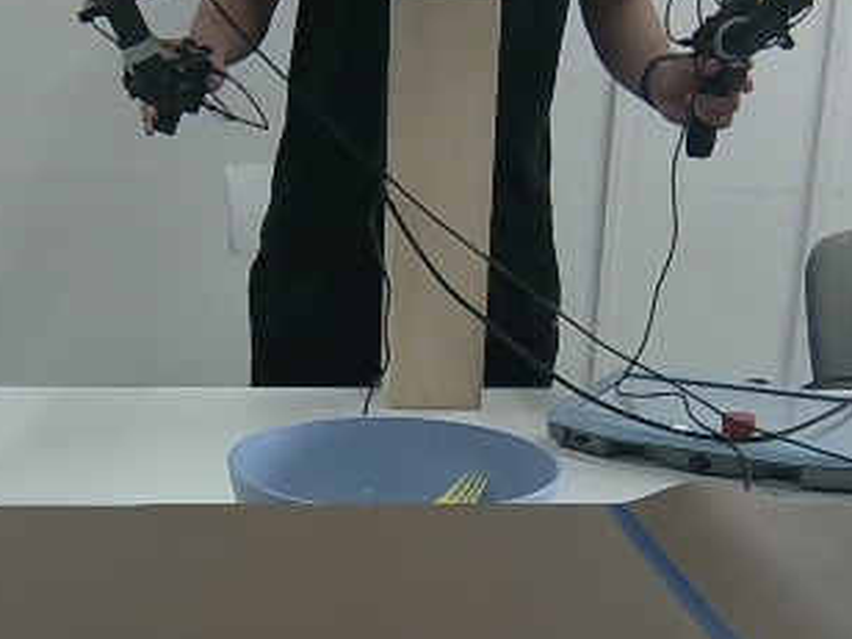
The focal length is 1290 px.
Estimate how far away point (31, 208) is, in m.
2.39
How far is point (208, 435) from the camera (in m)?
1.15
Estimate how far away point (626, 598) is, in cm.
54.8
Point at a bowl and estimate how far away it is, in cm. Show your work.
Position in the image: (358, 460)
Endpoints: (230, 459), (554, 459)
Size in the image = 554 − 230 = 324 px
True size ≈ 19.4 cm
Distance = focal length × true size / size in the image = 1290 × 19.4 / 324 = 77.2 cm
